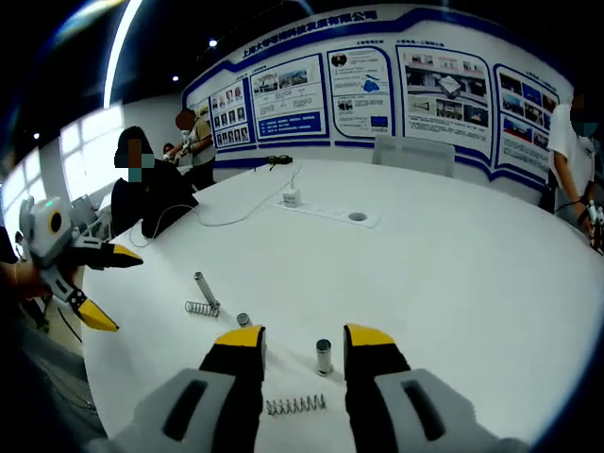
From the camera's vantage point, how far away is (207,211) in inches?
21.44

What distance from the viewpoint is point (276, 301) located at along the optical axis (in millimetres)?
244

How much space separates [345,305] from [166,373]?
0.238m

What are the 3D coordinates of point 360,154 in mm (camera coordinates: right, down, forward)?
(611, -873, 2007)

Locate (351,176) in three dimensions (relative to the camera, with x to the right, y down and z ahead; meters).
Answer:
(0.176, -0.220, 0.725)

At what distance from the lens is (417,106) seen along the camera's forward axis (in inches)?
54.36

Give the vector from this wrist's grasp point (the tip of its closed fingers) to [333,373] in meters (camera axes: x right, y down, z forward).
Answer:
(0.023, 0.073, 0.030)

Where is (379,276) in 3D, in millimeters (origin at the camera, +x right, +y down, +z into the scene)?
(106, 62, 264)

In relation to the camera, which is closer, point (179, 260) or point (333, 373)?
point (333, 373)

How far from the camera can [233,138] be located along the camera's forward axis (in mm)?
2924

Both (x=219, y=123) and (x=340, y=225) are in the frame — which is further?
(x=219, y=123)

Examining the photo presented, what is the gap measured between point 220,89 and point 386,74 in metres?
2.678

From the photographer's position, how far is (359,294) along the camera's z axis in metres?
0.241

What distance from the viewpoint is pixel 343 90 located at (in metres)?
1.684

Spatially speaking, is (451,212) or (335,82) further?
(335,82)

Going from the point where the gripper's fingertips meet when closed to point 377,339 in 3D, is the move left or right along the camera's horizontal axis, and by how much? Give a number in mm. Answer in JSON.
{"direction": "right", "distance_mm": 31}

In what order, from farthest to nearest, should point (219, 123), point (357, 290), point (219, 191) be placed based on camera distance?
1. point (219, 123)
2. point (219, 191)
3. point (357, 290)

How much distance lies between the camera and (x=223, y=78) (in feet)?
7.729

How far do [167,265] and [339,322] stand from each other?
33.7 cm

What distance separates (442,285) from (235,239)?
380 mm

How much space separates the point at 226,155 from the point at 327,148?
6.650ft

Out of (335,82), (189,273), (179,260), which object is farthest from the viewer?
(335,82)

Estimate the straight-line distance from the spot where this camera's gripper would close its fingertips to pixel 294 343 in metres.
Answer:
0.087

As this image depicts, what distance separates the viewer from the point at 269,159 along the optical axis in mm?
1039

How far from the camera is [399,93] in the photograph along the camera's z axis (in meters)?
1.409

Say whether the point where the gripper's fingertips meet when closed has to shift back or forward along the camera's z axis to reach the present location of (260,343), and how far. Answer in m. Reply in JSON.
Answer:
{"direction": "back", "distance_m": 0.043}

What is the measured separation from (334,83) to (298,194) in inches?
77.87
